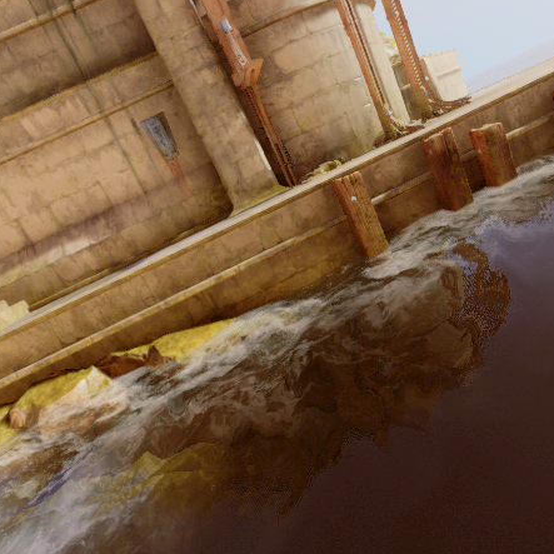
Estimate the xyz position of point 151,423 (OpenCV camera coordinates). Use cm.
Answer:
(-204, 241, 667)

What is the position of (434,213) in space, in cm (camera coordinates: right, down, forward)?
(290, -117, 722)

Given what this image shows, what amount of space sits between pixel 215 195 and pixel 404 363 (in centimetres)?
569

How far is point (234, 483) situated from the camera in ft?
13.2

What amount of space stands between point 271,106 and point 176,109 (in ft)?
6.90

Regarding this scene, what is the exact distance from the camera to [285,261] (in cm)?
707

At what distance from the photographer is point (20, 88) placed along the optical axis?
343 inches

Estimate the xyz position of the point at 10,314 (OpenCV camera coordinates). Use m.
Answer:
(-5.37, 0.76, 8.33)

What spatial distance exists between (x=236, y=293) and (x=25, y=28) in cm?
707

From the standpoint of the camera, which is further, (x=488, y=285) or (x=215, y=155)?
(x=215, y=155)

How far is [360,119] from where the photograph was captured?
9.30m

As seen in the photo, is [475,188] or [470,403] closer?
[470,403]

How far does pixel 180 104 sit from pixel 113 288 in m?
4.57

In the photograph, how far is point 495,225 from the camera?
741cm

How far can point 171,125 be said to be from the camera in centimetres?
900

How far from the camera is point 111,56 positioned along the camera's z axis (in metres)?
8.77

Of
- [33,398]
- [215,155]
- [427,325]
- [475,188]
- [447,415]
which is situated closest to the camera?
[447,415]

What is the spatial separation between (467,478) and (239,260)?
4.72m

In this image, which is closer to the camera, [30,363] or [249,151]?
[30,363]

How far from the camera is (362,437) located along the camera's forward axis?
172 inches

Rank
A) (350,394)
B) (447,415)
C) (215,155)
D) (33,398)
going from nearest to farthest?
(447,415), (350,394), (33,398), (215,155)

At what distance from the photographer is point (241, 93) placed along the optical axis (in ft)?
29.2

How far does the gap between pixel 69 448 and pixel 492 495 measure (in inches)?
240
